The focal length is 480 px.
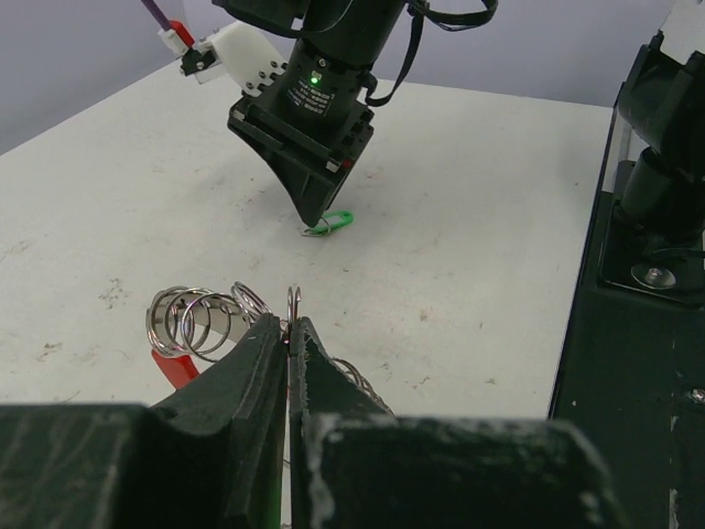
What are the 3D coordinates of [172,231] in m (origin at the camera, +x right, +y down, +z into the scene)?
(-0.181, -0.033, 0.462)

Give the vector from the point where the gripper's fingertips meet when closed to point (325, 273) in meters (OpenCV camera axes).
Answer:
(-0.004, -0.011, 0.267)

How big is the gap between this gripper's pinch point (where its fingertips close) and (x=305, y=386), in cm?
6.2

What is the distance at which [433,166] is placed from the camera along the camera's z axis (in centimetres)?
54.0

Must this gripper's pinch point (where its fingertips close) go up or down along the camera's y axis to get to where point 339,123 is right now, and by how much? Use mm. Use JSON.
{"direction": "up", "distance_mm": 123}

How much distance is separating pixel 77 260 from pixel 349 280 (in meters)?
0.26

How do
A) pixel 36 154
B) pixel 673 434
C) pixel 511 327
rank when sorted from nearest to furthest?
pixel 673 434 < pixel 511 327 < pixel 36 154

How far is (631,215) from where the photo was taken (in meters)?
0.43

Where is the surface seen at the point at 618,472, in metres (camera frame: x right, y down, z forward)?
(0.152, 0.120, 0.287)

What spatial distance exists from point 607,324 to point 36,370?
0.43 meters

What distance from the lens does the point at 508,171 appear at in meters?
0.53

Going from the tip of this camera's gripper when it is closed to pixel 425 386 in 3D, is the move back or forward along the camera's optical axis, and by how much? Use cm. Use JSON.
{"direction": "forward", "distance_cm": 18.2}

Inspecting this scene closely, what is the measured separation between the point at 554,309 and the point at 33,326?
421mm

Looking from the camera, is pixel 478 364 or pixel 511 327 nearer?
pixel 478 364

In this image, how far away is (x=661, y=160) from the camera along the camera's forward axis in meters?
0.39

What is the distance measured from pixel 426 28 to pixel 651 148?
44.3 centimetres

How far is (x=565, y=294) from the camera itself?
1.289 ft

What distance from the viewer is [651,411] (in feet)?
1.04

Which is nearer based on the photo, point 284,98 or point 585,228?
point 284,98

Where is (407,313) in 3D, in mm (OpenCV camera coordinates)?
(42, 38, 379)

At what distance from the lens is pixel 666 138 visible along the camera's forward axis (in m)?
0.36

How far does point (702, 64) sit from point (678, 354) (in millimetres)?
191

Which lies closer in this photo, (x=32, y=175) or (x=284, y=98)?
(x=284, y=98)

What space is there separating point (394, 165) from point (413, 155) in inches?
1.20

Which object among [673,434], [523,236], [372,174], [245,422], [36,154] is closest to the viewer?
[245,422]

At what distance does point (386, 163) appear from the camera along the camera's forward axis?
1.802 feet

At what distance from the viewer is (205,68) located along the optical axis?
36.1 centimetres
